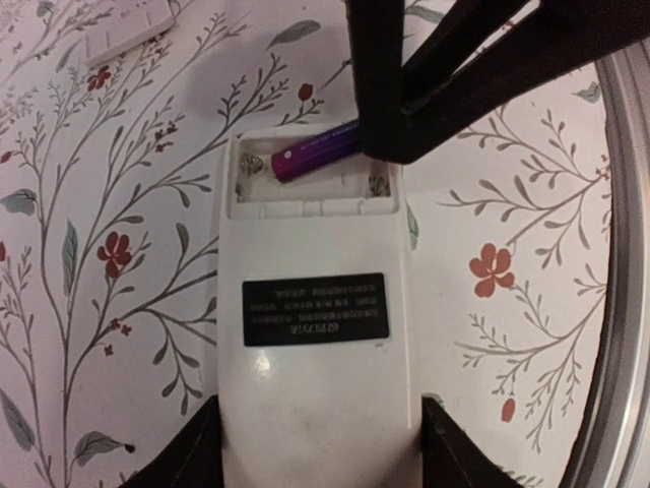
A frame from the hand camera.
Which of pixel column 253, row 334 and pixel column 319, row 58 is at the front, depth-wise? pixel column 253, row 334
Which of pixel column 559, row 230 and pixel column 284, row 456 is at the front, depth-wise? pixel column 284, row 456
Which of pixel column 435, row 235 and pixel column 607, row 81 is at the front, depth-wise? pixel column 435, row 235
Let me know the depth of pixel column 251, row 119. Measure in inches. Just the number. 4.8
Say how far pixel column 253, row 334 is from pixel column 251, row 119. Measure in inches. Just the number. 3.1
